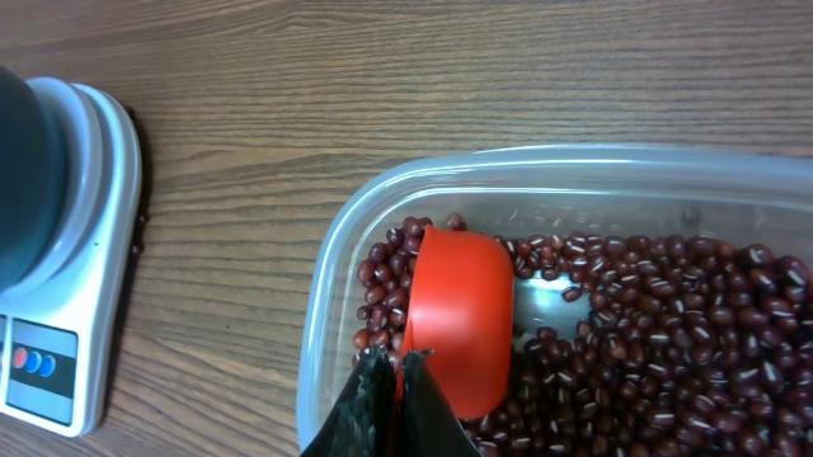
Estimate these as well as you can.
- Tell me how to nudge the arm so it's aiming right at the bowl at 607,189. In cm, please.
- 5.5 cm right; 3.4 cm up
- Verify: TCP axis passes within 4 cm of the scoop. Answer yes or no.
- yes
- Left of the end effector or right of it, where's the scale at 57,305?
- left
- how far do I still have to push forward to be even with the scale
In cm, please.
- about 13.4 cm
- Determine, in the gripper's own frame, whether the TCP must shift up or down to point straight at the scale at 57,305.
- down
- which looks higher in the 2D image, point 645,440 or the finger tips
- the finger tips
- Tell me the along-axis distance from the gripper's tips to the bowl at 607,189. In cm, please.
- about 3.3 cm
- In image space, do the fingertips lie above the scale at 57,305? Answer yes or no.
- no
